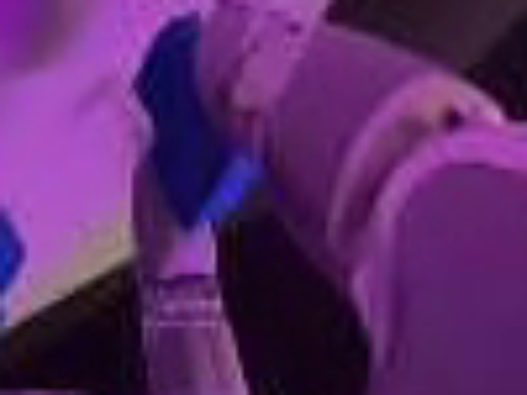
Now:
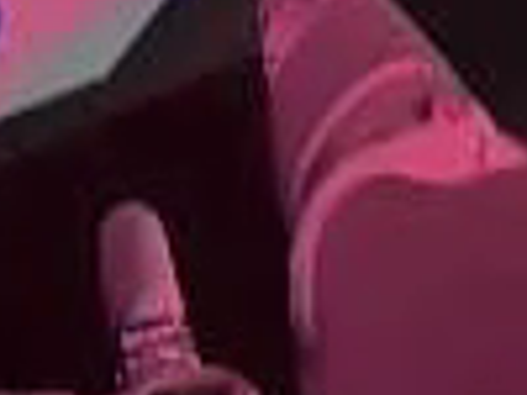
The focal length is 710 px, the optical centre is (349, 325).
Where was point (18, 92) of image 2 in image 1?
[49, 294]
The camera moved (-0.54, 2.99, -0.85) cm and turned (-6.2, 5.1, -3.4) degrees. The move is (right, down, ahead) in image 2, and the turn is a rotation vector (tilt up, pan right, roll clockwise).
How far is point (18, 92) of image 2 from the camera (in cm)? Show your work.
Match in image 1: (49, 294)
Lens distortion: too large to triangulate
Depth by eye ≈ 28.3 cm
